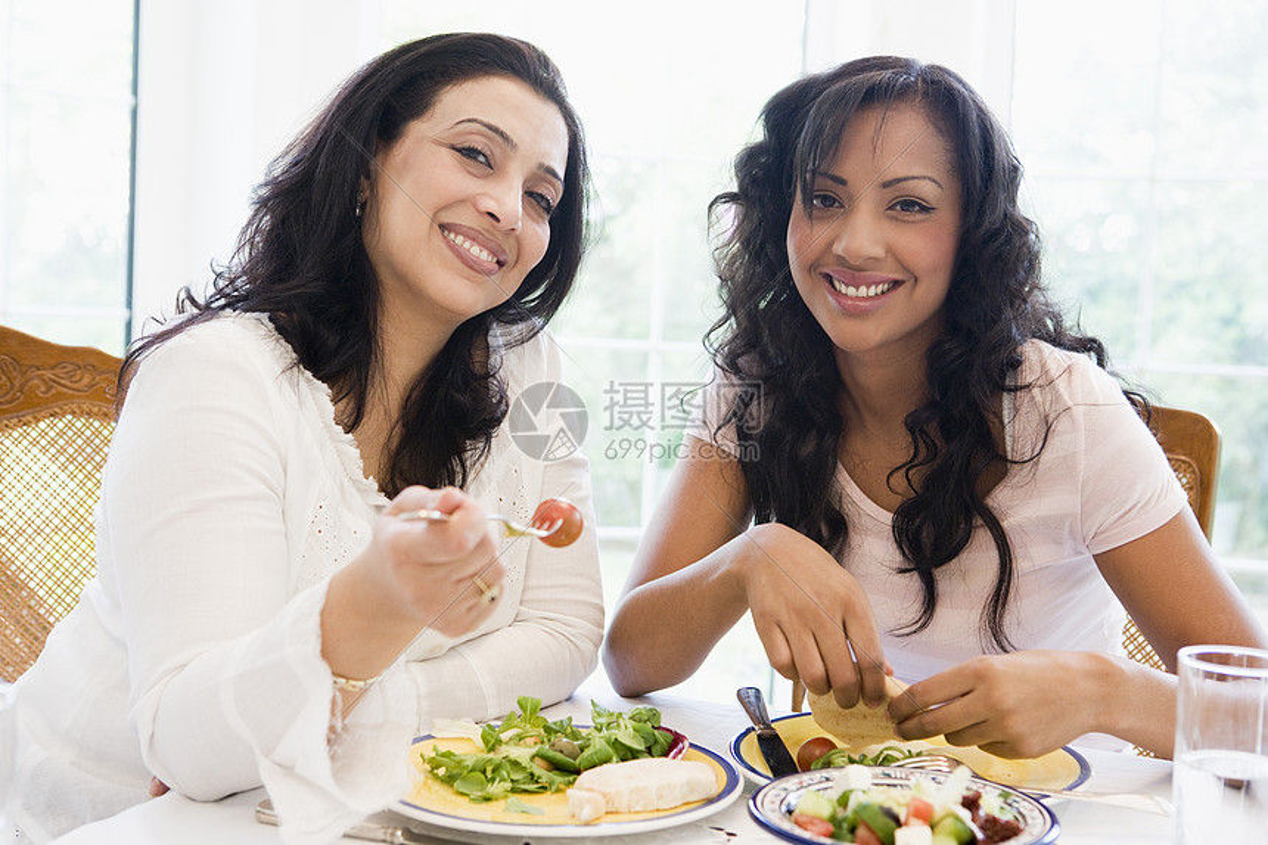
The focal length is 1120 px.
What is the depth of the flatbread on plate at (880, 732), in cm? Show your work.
Edge pixels: (806, 703), (1087, 764)
Actual size across the view ≈ 27.3 cm
Apparent size = √((1087 - 806)² + (764 - 703)²) = 288 px
Distance from the camera = focal length × actual size / apparent size = 1120 × 27.3 / 288 = 106.2 cm
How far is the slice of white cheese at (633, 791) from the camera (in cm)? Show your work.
Edge pixels: (567, 799), (716, 774)
Actual size across the view ≈ 12.0 cm
Apparent size = √((716 - 567)² + (799 - 774)²) = 151 px
Distance from the camera = focal length × actual size / apparent size = 1120 × 12.0 / 151 = 89.0 cm
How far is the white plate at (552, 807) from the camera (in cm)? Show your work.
Edge pixels: (411, 783), (742, 792)
Actual size across the view ≈ 25.0 cm
Apparent size = √((742 - 411)² + (792 - 783)²) = 331 px
Distance from the camera = focal length × actual size / apparent size = 1120 × 25.0 / 331 = 84.6 cm
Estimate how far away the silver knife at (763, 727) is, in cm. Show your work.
Edge pixels: (743, 687), (786, 776)
Actual size across the view ≈ 9.4 cm
Apparent size = √((786 - 743)² + (776 - 687)²) = 99 px
Distance from the camera = focal length × actual size / apparent size = 1120 × 9.4 / 99 = 106.3 cm
